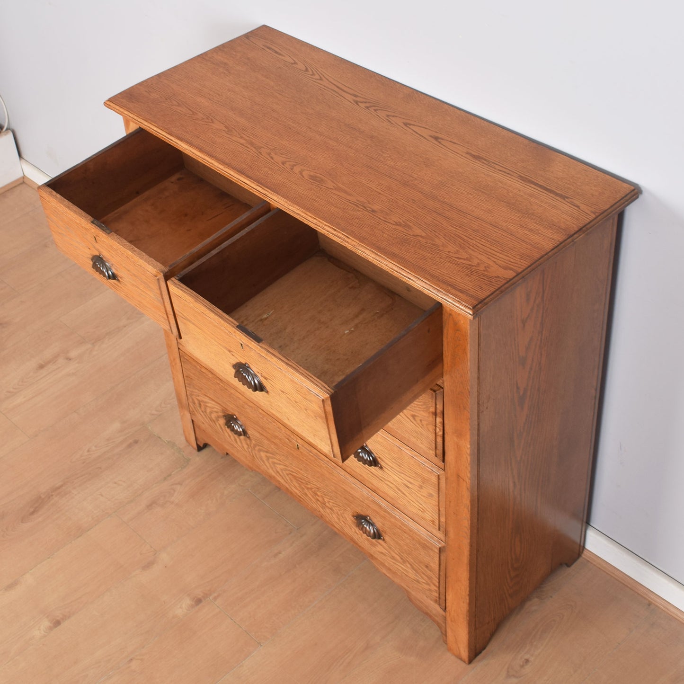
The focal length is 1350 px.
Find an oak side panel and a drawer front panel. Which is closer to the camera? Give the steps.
Oak side panel: at (539, 422), depth ≈ 294.7 cm
Drawer front panel: at (302, 389), depth ≈ 261.7 cm
Comparison: 261.7 < 294.7
Closer: drawer front panel
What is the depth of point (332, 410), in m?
2.57
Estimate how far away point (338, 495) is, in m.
3.27
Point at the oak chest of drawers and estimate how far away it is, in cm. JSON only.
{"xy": [365, 309], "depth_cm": 294.2}
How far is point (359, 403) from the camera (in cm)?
261.3
